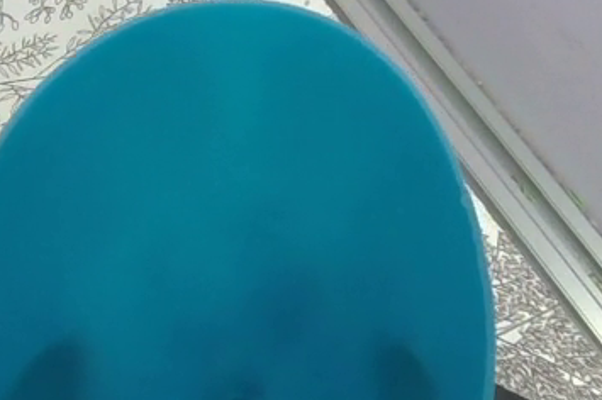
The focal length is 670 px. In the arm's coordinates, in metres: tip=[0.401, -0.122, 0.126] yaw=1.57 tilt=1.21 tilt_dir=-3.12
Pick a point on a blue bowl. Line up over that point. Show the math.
Blue bowl: pixel (216, 336)
Where the gripper would land: (228, 351)
Error right in the picture ~ 0.000 m
Error up in the picture ~ -0.003 m
Picture right, in the arm's axes = (cos(yaw), sin(yaw)) = (cos(1.57), sin(1.57)) = (0.001, 1.000)
Picture up, in the arm's axes = (-sin(yaw), cos(yaw)) = (-1.000, 0.001)
Move = error right * picture right + error up * picture up = 0.000 * (0.001, 1.000) + (-0.003) * (-1.000, 0.001) = (0.003, 0.000) m
New position = tip + move = (0.401, -0.122) + (0.003, 0.000) = (0.404, -0.122) m
Distance to move = sqrt(0.003**2 + 0.000**2) = 0.003 m
Lined up already (within 0.02 m)? 0.003 < 0.02, so yes
